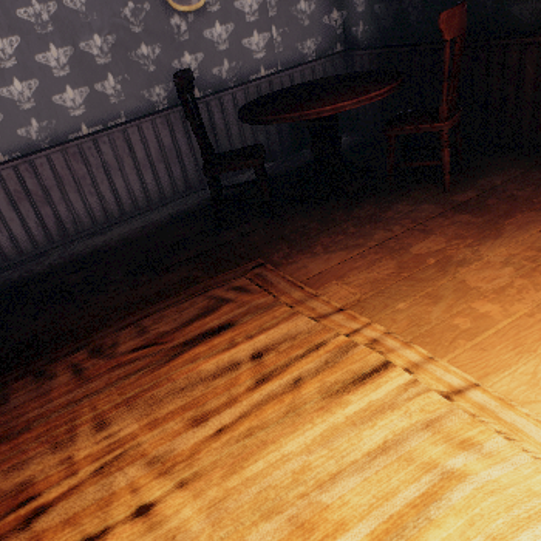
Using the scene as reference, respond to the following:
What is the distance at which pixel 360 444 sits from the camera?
189 centimetres

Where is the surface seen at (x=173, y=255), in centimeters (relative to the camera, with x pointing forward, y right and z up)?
(409, -79, 9)

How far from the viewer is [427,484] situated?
1.67 metres

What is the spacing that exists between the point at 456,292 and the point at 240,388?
4.41 ft

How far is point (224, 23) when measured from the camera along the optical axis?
5362 millimetres

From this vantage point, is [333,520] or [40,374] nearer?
[333,520]

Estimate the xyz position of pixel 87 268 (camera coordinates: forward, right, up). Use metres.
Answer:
(4.31, -1.60, -0.01)

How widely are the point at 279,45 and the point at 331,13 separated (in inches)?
29.0

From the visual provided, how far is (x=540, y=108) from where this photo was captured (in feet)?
14.3

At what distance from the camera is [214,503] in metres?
1.77

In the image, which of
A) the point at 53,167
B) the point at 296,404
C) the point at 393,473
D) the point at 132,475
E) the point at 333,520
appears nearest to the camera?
the point at 333,520

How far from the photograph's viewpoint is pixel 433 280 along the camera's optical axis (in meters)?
2.97

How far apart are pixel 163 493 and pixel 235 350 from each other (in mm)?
944

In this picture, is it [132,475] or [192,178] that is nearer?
[132,475]

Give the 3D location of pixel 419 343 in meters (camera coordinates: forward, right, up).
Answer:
(2.47, 0.74, -0.38)

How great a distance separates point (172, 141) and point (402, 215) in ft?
8.68

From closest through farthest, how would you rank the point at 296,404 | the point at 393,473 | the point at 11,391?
1. the point at 393,473
2. the point at 296,404
3. the point at 11,391

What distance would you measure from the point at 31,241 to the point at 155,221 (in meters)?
1.22

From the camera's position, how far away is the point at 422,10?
5.07 m

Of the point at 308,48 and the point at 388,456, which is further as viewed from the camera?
the point at 308,48

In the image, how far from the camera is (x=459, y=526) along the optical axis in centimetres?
150

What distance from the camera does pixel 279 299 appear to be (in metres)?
3.08

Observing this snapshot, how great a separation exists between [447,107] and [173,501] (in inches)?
132
